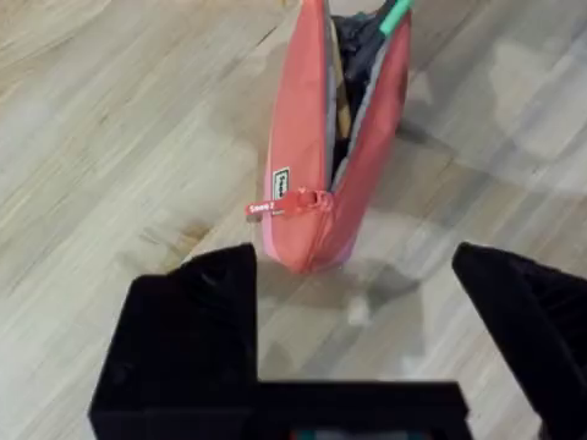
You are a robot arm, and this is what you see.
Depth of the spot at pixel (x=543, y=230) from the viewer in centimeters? 42.3 centimeters
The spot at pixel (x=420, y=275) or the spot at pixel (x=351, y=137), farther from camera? the spot at pixel (x=420, y=275)
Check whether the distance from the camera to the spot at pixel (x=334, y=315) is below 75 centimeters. yes
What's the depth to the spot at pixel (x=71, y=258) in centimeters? 37.8 centimeters
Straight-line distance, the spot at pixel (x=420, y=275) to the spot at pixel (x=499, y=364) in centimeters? 9.9 centimeters
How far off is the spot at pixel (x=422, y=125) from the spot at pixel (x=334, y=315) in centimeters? 19.6 centimeters
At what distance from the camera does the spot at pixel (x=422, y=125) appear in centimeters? 43.1 centimeters
